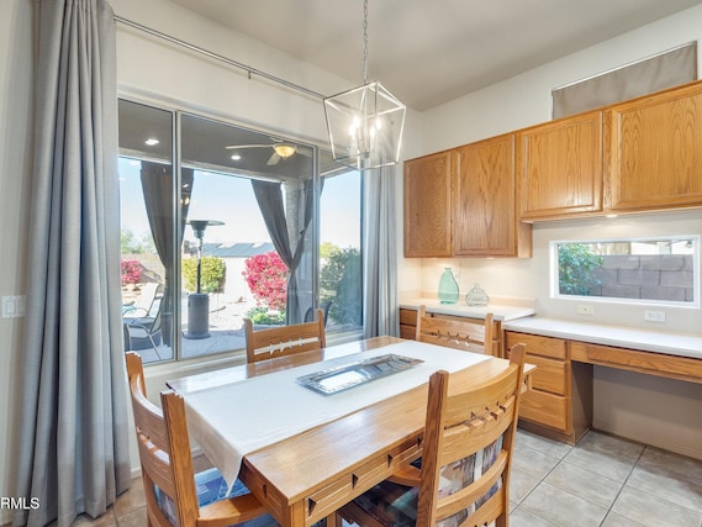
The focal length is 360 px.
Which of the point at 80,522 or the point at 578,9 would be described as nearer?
the point at 80,522

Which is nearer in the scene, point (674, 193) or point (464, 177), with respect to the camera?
point (674, 193)

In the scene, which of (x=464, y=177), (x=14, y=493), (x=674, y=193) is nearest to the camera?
(x=14, y=493)

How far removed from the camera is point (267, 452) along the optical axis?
1.03 metres

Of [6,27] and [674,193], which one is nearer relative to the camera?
[6,27]

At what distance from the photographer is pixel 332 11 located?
244 centimetres

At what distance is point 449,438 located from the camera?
0.99m

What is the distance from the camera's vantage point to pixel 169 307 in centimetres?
245

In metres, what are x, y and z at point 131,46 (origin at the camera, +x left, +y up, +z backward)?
(1.33, 1.32, -2.18)

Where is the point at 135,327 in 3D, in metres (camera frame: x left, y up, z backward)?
(1.40, -0.42, -2.33)

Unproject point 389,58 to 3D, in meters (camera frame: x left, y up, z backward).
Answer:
(-0.31, 1.70, -3.00)

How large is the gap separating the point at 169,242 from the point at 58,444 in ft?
4.09

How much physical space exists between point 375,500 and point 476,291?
248cm

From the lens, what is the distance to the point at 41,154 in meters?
1.80

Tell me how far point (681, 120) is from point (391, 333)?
2578 mm

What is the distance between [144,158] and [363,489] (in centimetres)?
231

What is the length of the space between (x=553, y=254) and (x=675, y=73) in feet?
4.77

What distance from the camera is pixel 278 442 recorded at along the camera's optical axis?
1082mm

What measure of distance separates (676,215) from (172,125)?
348 cm

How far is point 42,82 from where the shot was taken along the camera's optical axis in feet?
5.97

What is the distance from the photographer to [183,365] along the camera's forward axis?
2460 millimetres

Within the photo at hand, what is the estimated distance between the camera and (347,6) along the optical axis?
2.39m

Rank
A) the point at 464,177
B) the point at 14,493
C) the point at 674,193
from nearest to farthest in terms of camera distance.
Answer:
the point at 14,493, the point at 674,193, the point at 464,177
